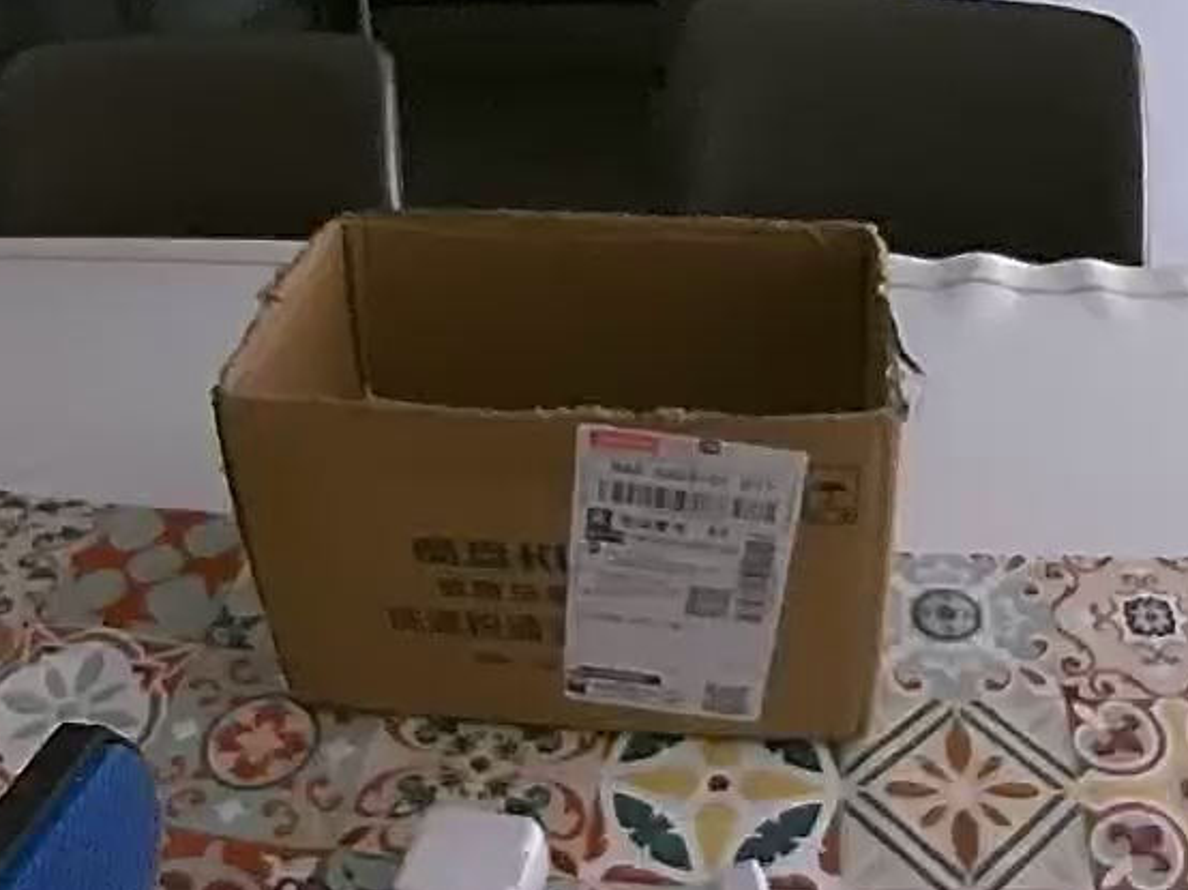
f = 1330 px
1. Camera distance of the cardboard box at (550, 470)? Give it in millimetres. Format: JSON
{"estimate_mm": 434}
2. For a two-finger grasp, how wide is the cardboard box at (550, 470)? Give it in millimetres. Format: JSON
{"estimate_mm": 234}
